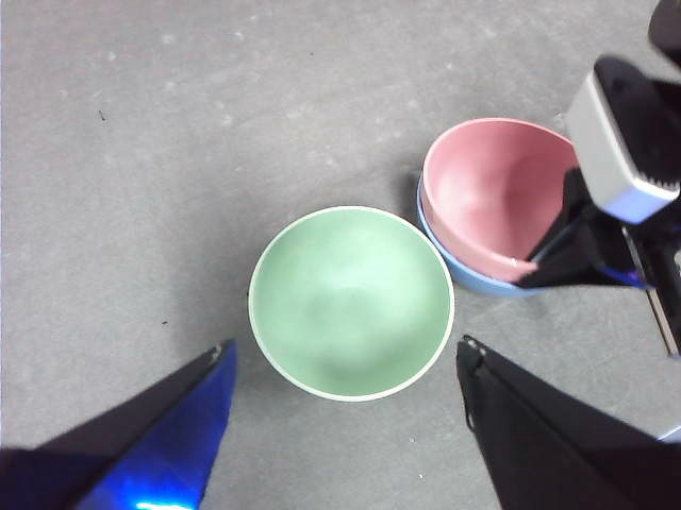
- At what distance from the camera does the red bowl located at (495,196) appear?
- Estimated at 44.2 cm.
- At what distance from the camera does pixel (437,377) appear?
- Estimated at 40.3 cm.
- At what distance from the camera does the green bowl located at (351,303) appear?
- Estimated at 42.4 cm.
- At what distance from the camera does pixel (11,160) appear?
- Estimated at 49.2 cm.
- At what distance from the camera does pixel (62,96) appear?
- Estimated at 53.0 cm.
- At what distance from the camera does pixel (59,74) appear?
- Estimated at 54.4 cm.
